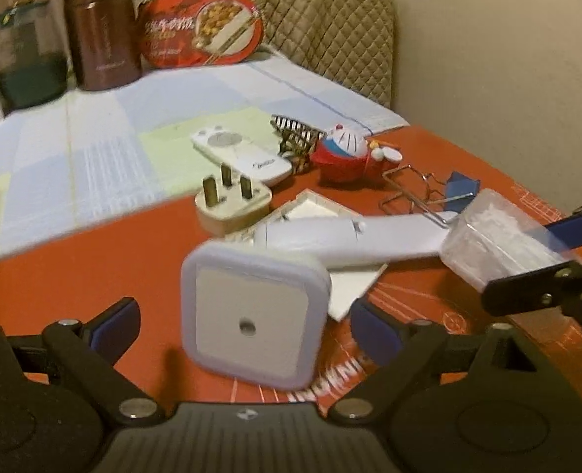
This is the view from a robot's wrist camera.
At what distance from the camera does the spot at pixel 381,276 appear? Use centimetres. Roughly 23.1 cm from the viewpoint.
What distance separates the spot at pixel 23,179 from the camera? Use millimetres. 294 mm or so.
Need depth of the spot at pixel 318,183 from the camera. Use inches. Somewhere near 12.1 in.
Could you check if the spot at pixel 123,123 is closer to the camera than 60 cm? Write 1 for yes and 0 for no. 1
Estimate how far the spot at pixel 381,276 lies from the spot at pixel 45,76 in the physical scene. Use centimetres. Estimated: 53.3 cm.
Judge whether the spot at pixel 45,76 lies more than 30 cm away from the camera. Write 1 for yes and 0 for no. 1
